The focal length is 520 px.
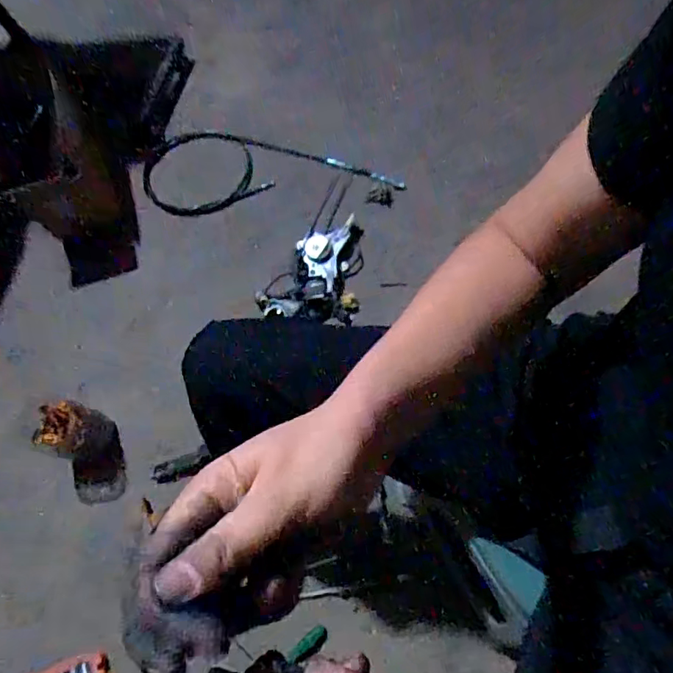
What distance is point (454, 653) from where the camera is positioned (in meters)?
0.846

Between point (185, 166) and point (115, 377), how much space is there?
17.23 inches

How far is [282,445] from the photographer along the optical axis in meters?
0.239

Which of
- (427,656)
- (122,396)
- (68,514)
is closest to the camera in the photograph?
(427,656)

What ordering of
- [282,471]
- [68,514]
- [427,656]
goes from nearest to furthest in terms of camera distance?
[282,471] < [427,656] < [68,514]

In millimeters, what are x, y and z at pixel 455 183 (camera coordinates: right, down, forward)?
(263, -338, 1153)

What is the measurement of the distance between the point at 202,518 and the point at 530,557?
469mm

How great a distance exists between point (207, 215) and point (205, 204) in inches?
0.97

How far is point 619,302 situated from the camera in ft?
1.173

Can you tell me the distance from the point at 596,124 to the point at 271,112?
843mm

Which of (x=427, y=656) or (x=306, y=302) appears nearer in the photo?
(x=427, y=656)

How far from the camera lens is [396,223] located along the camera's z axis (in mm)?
1153

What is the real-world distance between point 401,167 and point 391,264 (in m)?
0.216

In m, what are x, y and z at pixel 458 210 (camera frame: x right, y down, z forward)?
(0.279, -0.288, 1.193)

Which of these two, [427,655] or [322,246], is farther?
[322,246]

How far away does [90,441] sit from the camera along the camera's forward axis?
972mm

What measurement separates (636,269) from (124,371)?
3.135 feet

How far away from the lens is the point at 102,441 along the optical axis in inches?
38.59

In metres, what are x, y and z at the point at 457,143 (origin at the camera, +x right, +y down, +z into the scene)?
(0.243, -0.390, 1.054)

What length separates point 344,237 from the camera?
1.080 m

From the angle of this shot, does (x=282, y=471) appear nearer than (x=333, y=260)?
Yes

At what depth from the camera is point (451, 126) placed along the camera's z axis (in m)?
0.989

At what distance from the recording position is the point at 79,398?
1021 mm
